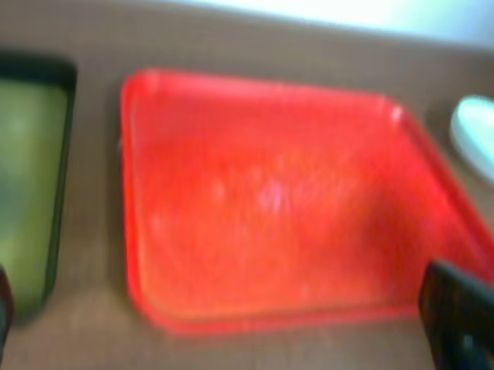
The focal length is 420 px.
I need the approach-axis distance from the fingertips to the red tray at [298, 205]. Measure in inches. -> 11.5 inches
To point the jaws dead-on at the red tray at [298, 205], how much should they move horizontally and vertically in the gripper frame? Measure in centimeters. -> 8.4 centimeters to the right / 18.2 centimeters down
